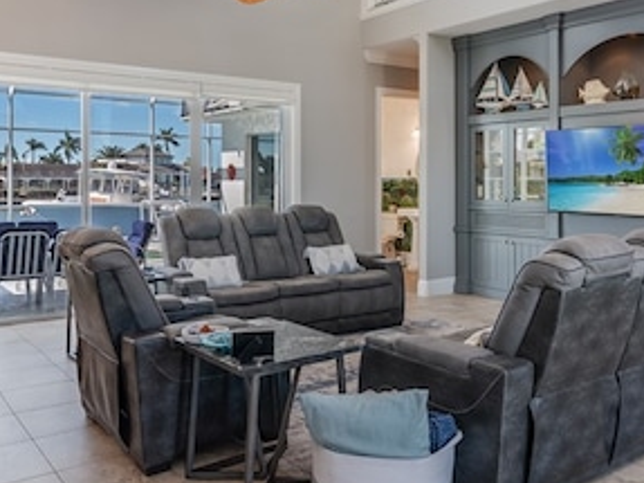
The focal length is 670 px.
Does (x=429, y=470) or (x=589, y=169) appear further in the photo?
(x=589, y=169)

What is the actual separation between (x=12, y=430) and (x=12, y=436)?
0.33 feet

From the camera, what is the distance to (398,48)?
8.13 m

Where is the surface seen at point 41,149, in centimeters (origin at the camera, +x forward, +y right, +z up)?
(615, -265, 88)

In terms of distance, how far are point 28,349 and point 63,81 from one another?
250cm

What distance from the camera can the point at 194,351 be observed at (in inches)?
114

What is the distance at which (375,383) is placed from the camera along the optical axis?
3.10 metres

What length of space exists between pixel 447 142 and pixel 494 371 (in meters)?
5.47

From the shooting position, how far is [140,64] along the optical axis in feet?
21.5

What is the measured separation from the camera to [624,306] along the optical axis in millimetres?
2802

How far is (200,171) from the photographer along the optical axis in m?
7.15

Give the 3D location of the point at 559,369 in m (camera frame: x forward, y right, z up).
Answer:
(2.70, 0.93, -0.49)

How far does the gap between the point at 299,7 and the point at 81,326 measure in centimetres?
518

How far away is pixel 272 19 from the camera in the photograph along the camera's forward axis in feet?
24.3

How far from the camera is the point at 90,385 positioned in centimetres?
364

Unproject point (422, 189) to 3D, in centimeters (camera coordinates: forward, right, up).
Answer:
(761, 114, 61)

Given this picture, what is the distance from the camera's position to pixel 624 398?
3.06 m

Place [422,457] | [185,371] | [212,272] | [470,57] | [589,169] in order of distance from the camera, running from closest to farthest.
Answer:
[422,457] → [185,371] → [212,272] → [589,169] → [470,57]

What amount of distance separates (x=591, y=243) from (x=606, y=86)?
188 inches

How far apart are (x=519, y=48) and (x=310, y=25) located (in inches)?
94.2

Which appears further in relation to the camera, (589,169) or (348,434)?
(589,169)

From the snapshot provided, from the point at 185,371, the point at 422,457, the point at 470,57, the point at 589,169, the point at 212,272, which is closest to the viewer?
the point at 422,457

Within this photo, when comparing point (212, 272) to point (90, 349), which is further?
point (212, 272)
